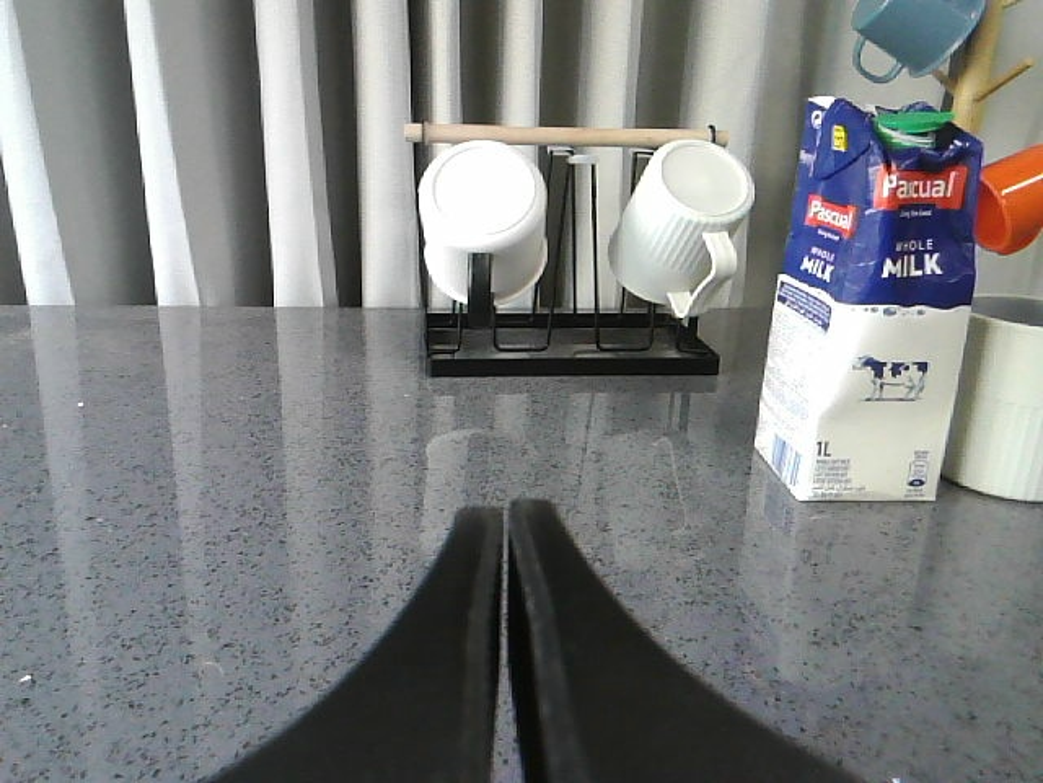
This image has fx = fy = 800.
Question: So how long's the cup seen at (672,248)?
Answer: I'd guess 0.119 m.

